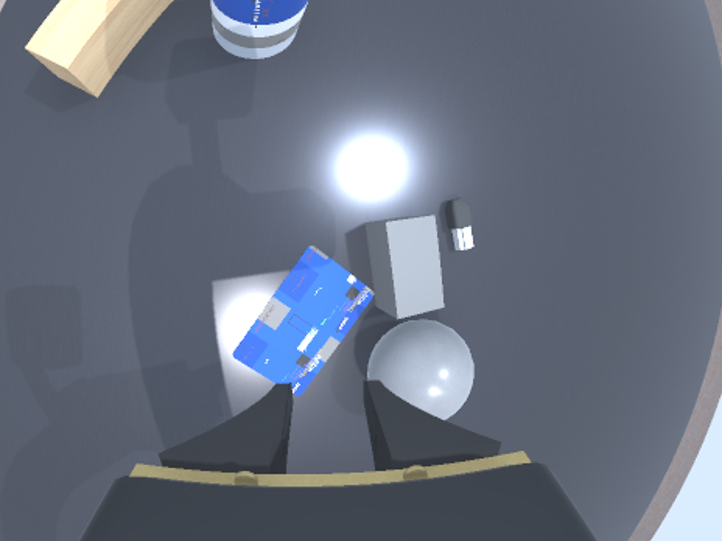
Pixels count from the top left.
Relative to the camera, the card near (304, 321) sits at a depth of 22.7 centimetres.
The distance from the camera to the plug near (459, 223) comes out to 24.2 centimetres.
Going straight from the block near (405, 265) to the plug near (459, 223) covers 6.1 centimetres.
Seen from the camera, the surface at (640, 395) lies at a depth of 39.7 centimetres.
